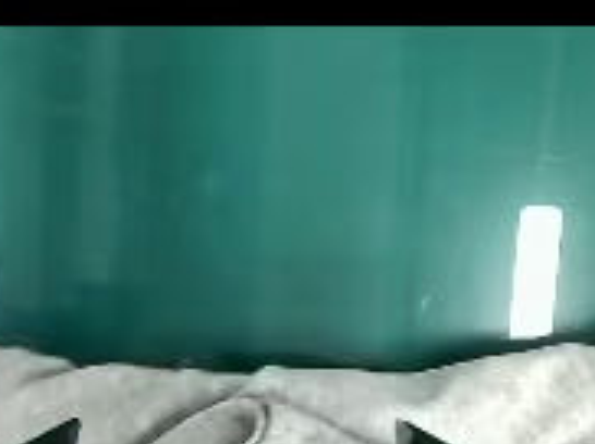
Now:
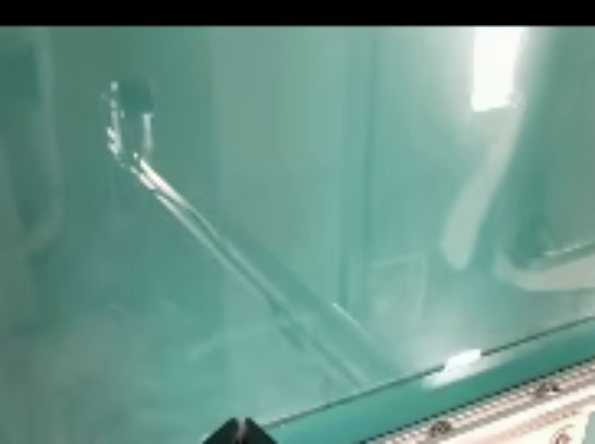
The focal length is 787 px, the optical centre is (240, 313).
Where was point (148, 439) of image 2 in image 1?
out of view
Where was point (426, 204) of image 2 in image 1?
out of view
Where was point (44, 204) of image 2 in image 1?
out of view
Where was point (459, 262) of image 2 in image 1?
out of view
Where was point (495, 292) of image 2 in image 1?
out of view
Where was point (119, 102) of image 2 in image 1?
out of view
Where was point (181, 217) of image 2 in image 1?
out of view
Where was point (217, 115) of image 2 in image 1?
out of view
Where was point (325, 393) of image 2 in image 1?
out of view
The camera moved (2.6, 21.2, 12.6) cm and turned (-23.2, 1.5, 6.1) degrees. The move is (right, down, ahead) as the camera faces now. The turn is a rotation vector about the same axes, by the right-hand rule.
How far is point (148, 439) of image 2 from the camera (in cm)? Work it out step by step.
In image 1: out of view, so can't triangulate
Estimated depth ≈ 34.6 cm
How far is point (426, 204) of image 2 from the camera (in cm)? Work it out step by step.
In image 1: out of view, so can't triangulate
Estimated depth ≈ 34.7 cm
